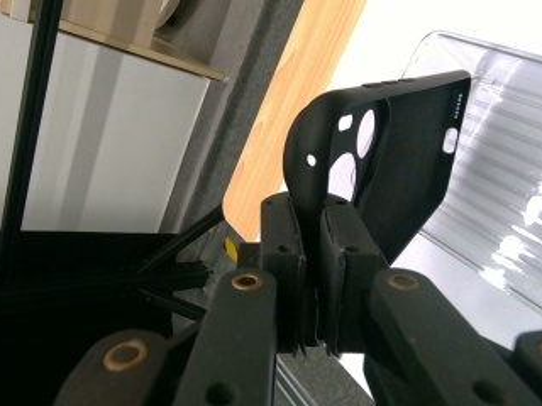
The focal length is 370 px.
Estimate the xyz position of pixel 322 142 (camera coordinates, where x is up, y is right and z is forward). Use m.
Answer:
(0.015, 0.013, 0.092)

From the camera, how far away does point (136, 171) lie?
1410 mm

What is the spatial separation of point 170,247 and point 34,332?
48.2cm

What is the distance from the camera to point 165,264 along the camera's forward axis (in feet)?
4.596

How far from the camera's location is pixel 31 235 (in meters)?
1.030

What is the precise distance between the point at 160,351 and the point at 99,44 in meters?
1.280

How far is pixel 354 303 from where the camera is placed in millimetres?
78

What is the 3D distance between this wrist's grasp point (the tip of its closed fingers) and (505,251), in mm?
189

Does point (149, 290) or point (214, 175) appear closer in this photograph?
point (149, 290)

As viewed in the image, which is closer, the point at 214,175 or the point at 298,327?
the point at 298,327

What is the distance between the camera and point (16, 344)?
1017mm

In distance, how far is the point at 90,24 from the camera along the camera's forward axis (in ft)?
3.586

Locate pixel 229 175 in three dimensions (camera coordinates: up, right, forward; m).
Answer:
(0.109, -0.162, 1.434)

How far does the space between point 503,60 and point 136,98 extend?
122.5 cm

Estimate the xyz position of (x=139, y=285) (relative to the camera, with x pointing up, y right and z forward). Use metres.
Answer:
(-0.286, -0.457, 1.271)

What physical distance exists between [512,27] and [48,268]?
124.4 centimetres

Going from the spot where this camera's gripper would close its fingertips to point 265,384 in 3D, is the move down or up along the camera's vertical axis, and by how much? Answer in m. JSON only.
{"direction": "down", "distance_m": 0.017}

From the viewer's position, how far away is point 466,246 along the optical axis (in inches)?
9.95

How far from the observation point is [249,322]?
6.1 cm

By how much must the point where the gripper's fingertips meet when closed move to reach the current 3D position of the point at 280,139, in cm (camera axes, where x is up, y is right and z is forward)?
(7.7, 0.2, 28.9)

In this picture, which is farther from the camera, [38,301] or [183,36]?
[183,36]

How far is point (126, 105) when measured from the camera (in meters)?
1.254

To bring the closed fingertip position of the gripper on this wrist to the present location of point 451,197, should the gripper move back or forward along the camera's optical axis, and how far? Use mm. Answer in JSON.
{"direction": "forward", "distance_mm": 147}

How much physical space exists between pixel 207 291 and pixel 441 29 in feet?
4.471

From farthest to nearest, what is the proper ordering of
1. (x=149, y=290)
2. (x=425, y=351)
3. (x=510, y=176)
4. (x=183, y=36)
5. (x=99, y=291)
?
(x=183, y=36), (x=149, y=290), (x=99, y=291), (x=510, y=176), (x=425, y=351)

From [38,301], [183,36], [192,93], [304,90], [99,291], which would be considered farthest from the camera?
[183,36]

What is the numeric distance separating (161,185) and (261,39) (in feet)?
2.284
